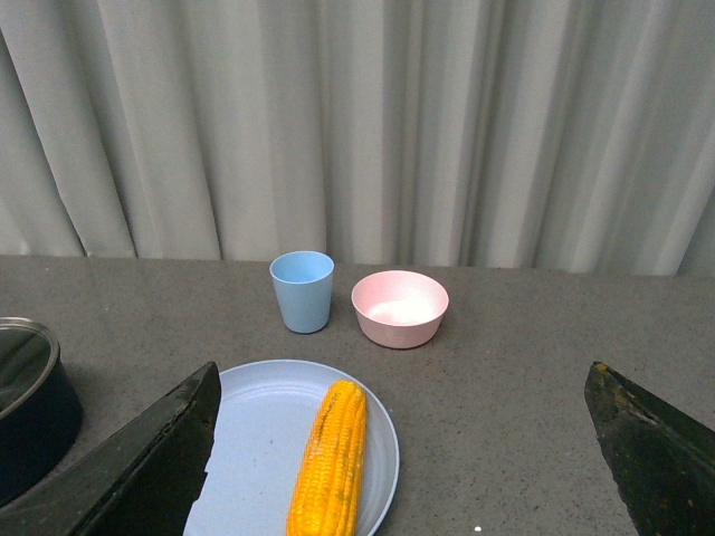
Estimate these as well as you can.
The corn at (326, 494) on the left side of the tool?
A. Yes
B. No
A
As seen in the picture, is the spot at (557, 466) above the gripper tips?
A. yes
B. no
B
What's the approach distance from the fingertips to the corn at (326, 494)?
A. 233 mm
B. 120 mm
B
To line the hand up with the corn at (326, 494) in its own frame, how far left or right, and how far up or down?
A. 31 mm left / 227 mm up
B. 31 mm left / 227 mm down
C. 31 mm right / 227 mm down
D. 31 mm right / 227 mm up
B
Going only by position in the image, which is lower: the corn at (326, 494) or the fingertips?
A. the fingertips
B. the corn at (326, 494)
B
